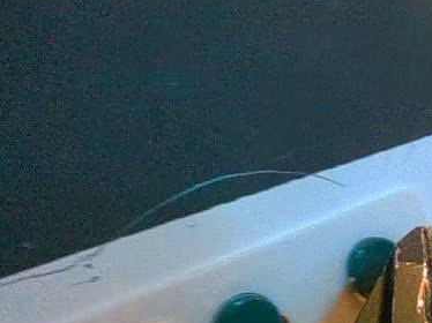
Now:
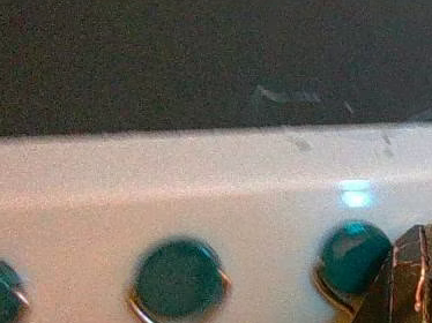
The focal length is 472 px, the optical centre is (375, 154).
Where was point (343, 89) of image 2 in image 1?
[19, 228]
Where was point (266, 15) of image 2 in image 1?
out of view
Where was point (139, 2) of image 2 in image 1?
out of view
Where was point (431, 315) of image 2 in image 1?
on the gripper
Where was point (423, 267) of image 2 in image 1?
on the gripper
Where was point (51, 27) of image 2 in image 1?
out of view
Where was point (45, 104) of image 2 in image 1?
out of view
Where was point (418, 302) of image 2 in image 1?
on the gripper
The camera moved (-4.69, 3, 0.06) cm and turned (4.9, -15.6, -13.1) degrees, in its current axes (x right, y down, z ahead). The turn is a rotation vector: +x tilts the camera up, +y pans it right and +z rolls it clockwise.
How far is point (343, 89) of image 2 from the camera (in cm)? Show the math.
Same point in image 1: (19, 228)
Lens distortion: small
With the camera's turn undone = (19, 228) rotated by (-4.9, 15.6, 13.1) degrees = (177, 197)
Disparity in x = 177 - 343 = -166 px
Pixels from centre = 177 - 375 = -198 px
Depth = (focal length · move right - pixels from centre · move ahead) / disparity = (472 · (-4.69) - (-198) · 0.06) / (-166) = (-2213.68 - (-11.88)) / (-166) = -2201.8 / (-166) = 13.3 cm
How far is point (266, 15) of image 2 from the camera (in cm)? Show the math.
Same point in image 1: out of view, so can't triangulate
Depth ≈ 12.9 cm
